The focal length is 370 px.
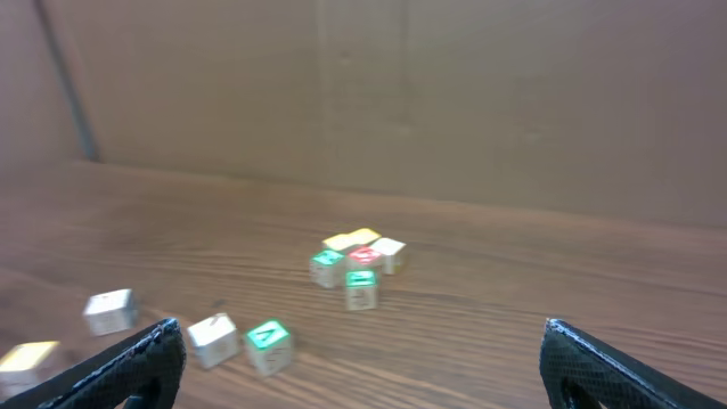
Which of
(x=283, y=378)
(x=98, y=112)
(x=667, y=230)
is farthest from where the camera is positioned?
(x=98, y=112)

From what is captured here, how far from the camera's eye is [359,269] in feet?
1.36

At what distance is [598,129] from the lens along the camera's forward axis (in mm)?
528

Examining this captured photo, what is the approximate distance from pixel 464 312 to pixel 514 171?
0.983 ft

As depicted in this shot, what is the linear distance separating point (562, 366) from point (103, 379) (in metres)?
0.10

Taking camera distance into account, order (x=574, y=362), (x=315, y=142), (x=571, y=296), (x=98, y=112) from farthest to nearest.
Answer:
(x=98, y=112) > (x=315, y=142) > (x=571, y=296) > (x=574, y=362)

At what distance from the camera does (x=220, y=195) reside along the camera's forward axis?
0.70 meters

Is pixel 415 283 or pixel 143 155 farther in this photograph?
pixel 143 155

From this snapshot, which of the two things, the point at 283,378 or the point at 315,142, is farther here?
the point at 315,142

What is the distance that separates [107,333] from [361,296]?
257 millimetres

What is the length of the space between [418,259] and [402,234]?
0.228ft

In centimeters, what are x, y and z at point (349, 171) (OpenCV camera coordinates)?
(-2.7, -6.2, 69.1)

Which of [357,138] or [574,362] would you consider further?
[357,138]

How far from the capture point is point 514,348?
13.22 inches

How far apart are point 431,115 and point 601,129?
0.802 ft

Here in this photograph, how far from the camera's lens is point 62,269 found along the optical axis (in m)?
0.47

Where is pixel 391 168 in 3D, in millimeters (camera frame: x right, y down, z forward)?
(50, -65, 660)

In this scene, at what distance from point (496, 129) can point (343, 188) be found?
0.957 ft

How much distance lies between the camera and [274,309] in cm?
39.4

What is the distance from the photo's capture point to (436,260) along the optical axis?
0.47 metres

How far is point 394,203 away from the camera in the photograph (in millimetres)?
638

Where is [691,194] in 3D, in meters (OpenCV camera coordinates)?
(0.460, -0.014, 0.518)

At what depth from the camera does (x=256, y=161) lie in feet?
2.48
